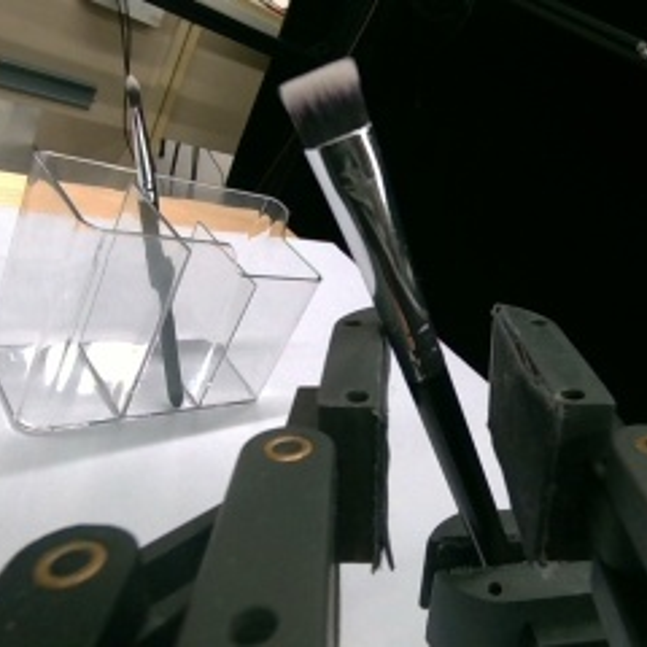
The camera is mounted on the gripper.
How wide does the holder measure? 5.1 in.
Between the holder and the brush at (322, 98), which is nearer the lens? The brush.
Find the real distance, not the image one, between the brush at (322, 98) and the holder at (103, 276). 6.8 in.
